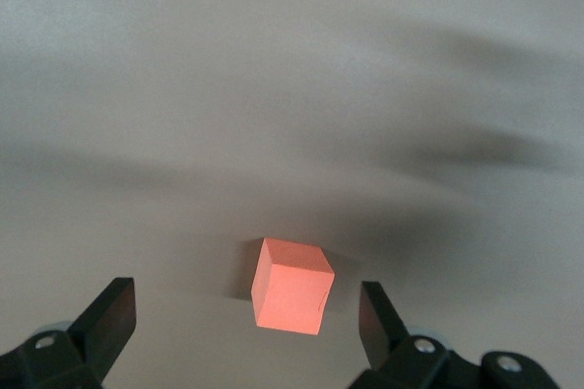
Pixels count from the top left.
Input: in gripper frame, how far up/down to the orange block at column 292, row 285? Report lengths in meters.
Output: 0.065 m down
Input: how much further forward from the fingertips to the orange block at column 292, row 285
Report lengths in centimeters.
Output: 16.8 cm
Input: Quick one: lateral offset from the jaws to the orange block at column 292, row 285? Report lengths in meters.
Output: 0.028 m to the right
